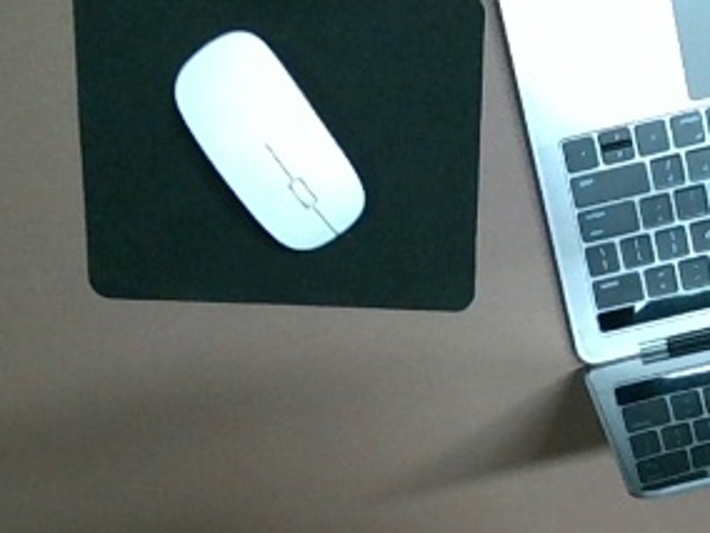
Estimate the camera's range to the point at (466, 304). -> 52.4 centimeters
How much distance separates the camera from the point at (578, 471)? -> 52.7 centimeters
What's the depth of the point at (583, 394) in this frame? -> 52.1 centimeters
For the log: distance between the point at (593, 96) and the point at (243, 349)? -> 22.9 centimeters
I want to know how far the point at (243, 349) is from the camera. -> 54.4 centimeters
